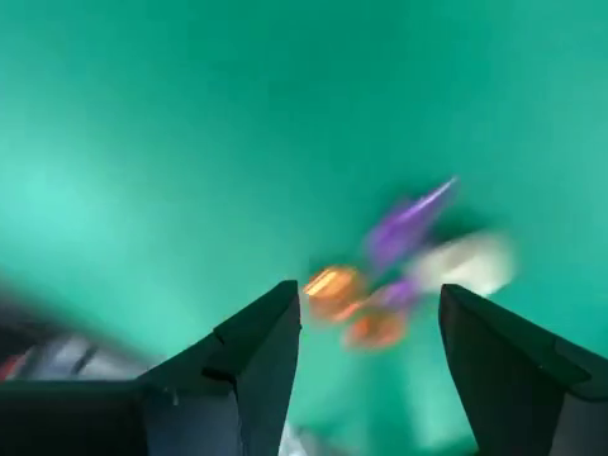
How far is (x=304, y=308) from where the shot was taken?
7.21 inches

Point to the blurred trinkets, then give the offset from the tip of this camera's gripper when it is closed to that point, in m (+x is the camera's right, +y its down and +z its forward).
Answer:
[399,271], offset (0.021, -0.001, 0.059)

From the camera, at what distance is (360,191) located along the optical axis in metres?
0.144

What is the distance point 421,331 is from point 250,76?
0.137 meters

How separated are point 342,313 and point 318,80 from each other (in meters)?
0.104

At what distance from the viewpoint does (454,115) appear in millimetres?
125

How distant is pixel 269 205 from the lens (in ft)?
0.491

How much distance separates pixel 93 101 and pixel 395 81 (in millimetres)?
93

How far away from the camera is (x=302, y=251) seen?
163mm

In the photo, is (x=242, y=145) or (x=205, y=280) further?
(x=205, y=280)

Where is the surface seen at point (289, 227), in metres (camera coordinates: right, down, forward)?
(-0.005, 0.000, 0.155)

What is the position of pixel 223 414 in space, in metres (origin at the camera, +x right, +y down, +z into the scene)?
(-0.011, 0.025, 0.056)

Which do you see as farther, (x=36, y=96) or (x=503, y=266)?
(x=503, y=266)

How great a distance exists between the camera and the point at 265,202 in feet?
0.489

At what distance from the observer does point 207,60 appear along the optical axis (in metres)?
0.120

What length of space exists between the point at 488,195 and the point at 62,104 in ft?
0.473

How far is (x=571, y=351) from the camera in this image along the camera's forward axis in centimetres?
6.3

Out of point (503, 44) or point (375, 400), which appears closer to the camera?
point (503, 44)
